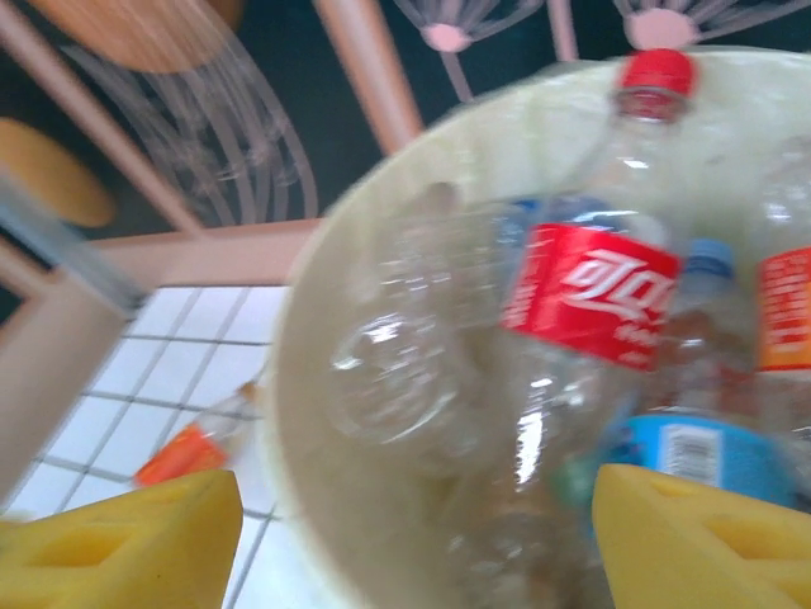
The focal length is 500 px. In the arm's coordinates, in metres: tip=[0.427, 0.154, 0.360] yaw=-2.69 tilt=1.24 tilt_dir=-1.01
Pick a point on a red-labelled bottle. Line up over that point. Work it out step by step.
Red-labelled bottle: at (589, 296)
Going straight down, the gripper lands: below the picture
Gap right in the picture ~ 0.049 m
Gap up in the picture ~ 0.090 m
Picture right, in the arm's axes = (cos(yaw), sin(yaw)) = (cos(-2.69), sin(-2.69)) = (-0.900, -0.436)
Picture up, in the arm's axes = (-sin(yaw), cos(yaw)) = (0.436, -0.900)
Move = gap right * picture right + gap up * picture up = 0.049 * (-0.900, -0.436) + 0.090 * (0.436, -0.900) = (-0.005, -0.102) m
Target = tip + move = (0.427, 0.154) + (-0.005, -0.102) = (0.422, 0.052) m
Length of the move = sqrt((-0.005)**2 + (-0.102)**2) = 0.102 m
Lined up before moving (within 0.02 m)? 0.102 >= 0.02, so no
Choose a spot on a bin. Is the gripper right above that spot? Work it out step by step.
Bin: at (311, 444)
Going straight down, the gripper lands: below the picture
Gap right in the picture ~ -0.061 m
Gap up in the picture ~ 0.052 m
Picture right, in the arm's axes = (cos(yaw), sin(yaw)) = (cos(-2.69), sin(-2.69)) = (-0.900, -0.436)
Picture up, in the arm's axes = (-sin(yaw), cos(yaw)) = (0.436, -0.900)
Move = gap right * picture right + gap up * picture up = -0.061 * (-0.900, -0.436) + 0.052 * (0.436, -0.900) = (0.078, -0.020) m
Target = tip + move = (0.427, 0.154) + (0.078, -0.020) = (0.505, 0.134) m
Length of the move = sqrt(0.078**2 + (-0.020)**2) = 0.081 m
Lined up (within 0.02 m)? 0.081 >= 0.02, so no
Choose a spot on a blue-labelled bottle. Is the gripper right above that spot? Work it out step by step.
Blue-labelled bottle: at (691, 447)
Going straight down, the gripper lands: below the picture
Gap right in the picture ~ 0.068 m
Gap up in the picture ~ 0.045 m
Picture right, in the arm's axes = (cos(yaw), sin(yaw)) = (cos(-2.69), sin(-2.69)) = (-0.900, -0.436)
Picture up, in the arm's axes = (-sin(yaw), cos(yaw)) = (0.436, -0.900)
Move = gap right * picture right + gap up * picture up = 0.068 * (-0.900, -0.436) + 0.045 * (0.436, -0.900) = (-0.042, -0.070) m
Target = tip + move = (0.427, 0.154) + (-0.042, -0.070) = (0.385, 0.084) m
Length of the move = sqrt((-0.042)**2 + (-0.070)**2) = 0.082 m
Lined up (within 0.02 m)? 0.082 >= 0.02, so no
